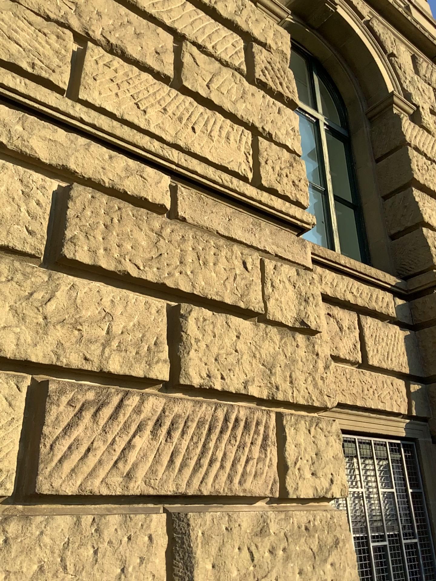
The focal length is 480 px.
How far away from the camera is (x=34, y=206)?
2281 mm

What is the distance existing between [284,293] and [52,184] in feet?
5.04

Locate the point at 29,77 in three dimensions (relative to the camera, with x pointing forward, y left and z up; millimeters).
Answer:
(2510, 974, 1077)

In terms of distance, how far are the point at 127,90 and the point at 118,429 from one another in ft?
6.51

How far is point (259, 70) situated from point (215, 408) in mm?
2841

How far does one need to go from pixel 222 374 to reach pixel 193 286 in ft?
1.66

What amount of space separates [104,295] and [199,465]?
0.91 meters

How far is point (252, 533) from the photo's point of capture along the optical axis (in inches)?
89.1

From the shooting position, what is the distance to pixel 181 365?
2400mm

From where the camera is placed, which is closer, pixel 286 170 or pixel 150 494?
pixel 150 494

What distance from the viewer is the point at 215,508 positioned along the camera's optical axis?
2213 millimetres

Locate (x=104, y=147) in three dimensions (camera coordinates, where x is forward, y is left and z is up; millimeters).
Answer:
(2627, 612, 745)

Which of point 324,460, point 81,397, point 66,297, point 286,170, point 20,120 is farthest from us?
point 286,170

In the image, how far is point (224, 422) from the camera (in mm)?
2404

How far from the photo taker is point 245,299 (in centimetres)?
286

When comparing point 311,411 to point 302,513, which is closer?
point 302,513

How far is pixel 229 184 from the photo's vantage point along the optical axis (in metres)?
3.20

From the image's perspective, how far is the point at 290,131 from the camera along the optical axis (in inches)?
153

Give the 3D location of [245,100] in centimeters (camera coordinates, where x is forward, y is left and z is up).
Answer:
(368, -21, 140)

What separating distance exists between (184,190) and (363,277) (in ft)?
6.75

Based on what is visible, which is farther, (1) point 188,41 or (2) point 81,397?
(1) point 188,41

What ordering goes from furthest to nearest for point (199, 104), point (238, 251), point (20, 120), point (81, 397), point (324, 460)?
point (199, 104) → point (238, 251) → point (324, 460) → point (20, 120) → point (81, 397)

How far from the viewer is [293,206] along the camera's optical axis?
3.53 metres
